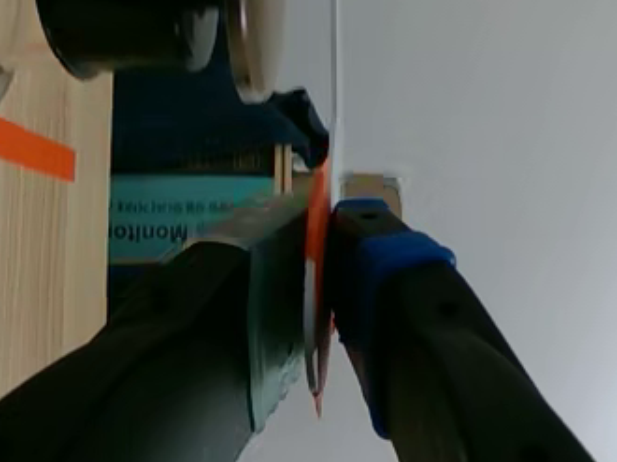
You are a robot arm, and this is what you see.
Looking at the spot at <593, 156> and the spot at <88, 116>, what sits nearer the lens is the spot at <88, 116>.
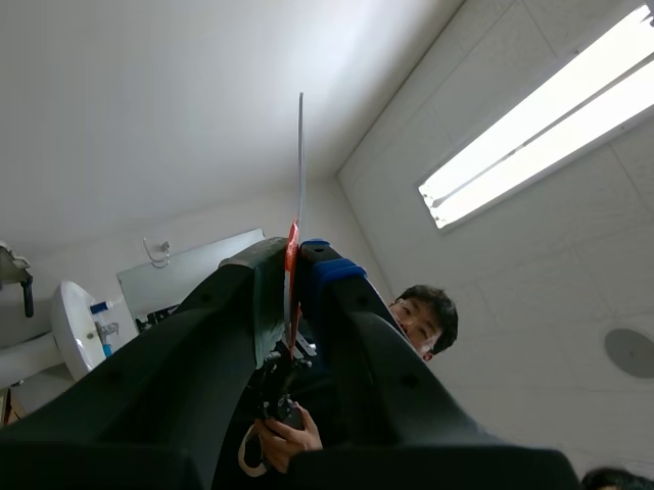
Looking at the spot at <593, 323> and the spot at <92, 231>, what sits nearer the lens is the spot at <593, 323>.
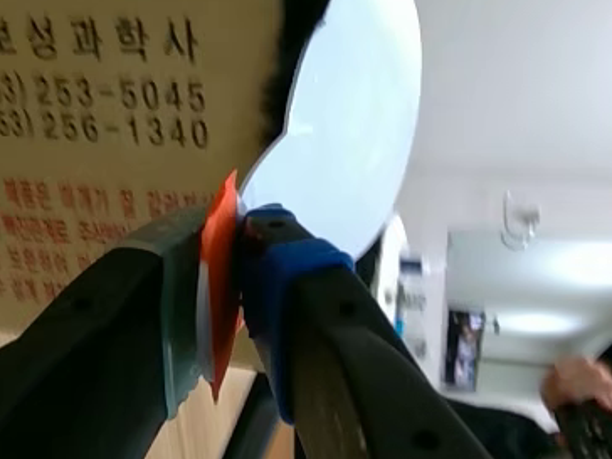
Looking at the spot at <471, 194> and the spot at <367, 343>, what sits nearer the lens is the spot at <367, 343>.
